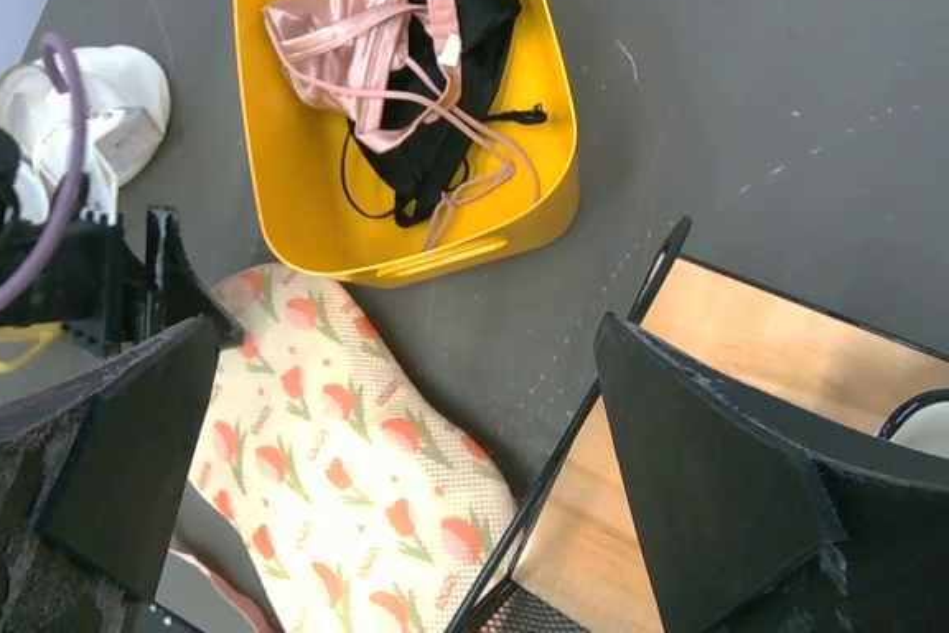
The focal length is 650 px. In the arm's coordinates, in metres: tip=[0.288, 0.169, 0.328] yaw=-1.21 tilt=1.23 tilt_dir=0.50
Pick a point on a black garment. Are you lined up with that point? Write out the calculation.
Black garment: pixel (463, 7)
Where the gripper would land if lowered vertically: (573, 421)
Error right in the image ~ -0.049 m
Error up in the image ~ 0.289 m
Image right, in the arm's axes = (cos(yaw), sin(yaw)) = (cos(-1.21), sin(-1.21)) = (0.353, -0.936)
Image up, in the arm's axes = (-sin(yaw), cos(yaw)) = (0.936, 0.353)
Move = error right * image right + error up * image up = -0.049 * (0.353, -0.936) + 0.289 * (0.936, 0.353) = (0.253, 0.148) m
New position = tip + move = (0.288, 0.169) + (0.253, 0.148) = (0.541, 0.317) m
Distance to move = sqrt(0.253**2 + 0.148**2) = 0.293 m
Lined up (within 0.02 m)? 0.293 >= 0.02, so no
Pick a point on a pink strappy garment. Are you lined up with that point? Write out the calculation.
Pink strappy garment: pixel (340, 30)
Where the gripper would land if lowered vertically: (573, 421)
Error right in the image ~ -0.134 m
Error up in the image ~ 0.268 m
Image right, in the arm's axes = (cos(yaw), sin(yaw)) = (cos(-1.21), sin(-1.21)) = (0.353, -0.936)
Image up, in the arm's axes = (-sin(yaw), cos(yaw)) = (0.936, 0.353)
Move = error right * image right + error up * image up = -0.134 * (0.353, -0.936) + 0.268 * (0.936, 0.353) = (0.204, 0.220) m
New position = tip + move = (0.288, 0.169) + (0.204, 0.220) = (0.492, 0.389) m
Distance to move = sqrt(0.204**2 + 0.220**2) = 0.300 m
Lined up (within 0.02 m)? 0.300 >= 0.02, so no
